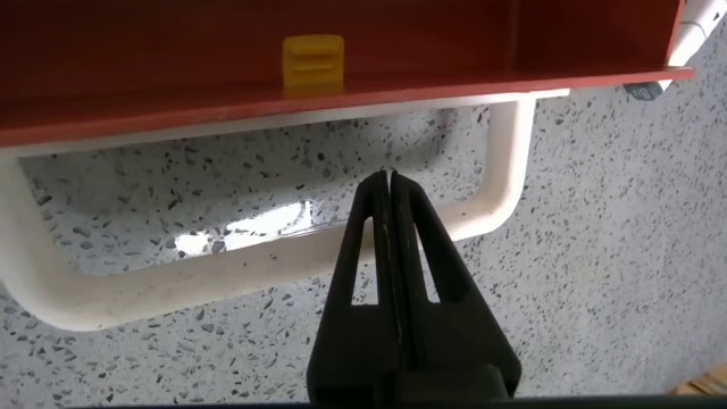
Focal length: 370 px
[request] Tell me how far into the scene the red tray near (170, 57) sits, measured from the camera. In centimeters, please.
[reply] 11.0 cm
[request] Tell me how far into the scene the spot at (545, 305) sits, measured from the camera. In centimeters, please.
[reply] 22.7 cm
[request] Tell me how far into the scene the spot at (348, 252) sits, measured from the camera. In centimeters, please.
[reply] 9.5 cm
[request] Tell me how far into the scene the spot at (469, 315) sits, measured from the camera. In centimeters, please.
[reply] 7.6 cm
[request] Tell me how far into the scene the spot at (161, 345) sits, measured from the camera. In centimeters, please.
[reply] 14.3 cm
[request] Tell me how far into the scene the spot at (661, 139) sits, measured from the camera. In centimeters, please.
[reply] 21.5 cm
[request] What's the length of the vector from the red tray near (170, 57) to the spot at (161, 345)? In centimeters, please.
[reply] 10.7 cm
